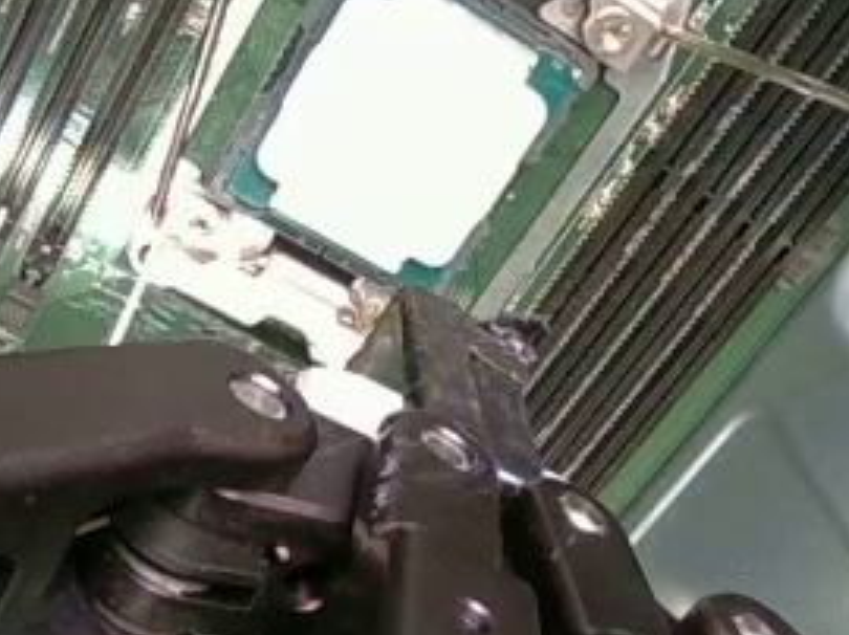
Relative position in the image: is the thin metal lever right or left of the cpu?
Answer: right
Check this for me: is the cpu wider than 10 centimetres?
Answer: no
